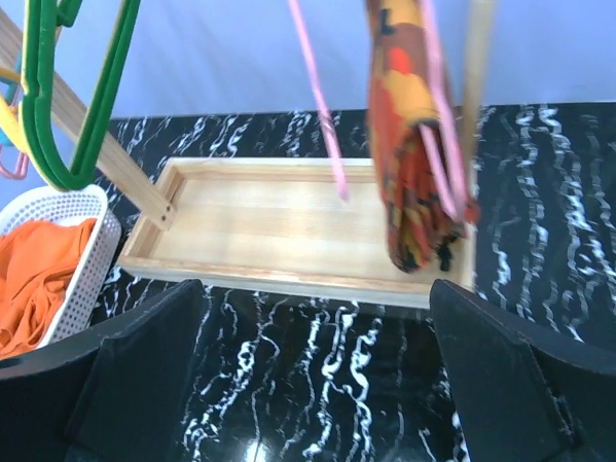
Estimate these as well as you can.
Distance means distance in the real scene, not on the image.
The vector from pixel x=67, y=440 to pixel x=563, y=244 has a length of 64.8cm.
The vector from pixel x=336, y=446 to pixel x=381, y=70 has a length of 44.1cm.
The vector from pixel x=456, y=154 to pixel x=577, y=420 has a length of 25.2cm.
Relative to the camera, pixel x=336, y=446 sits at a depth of 50.2cm.
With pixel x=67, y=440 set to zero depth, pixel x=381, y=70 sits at 29.1cm.
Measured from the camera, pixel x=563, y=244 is 57.0cm away.
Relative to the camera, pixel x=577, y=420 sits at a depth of 6.4cm.
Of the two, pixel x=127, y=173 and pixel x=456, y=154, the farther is pixel x=127, y=173.
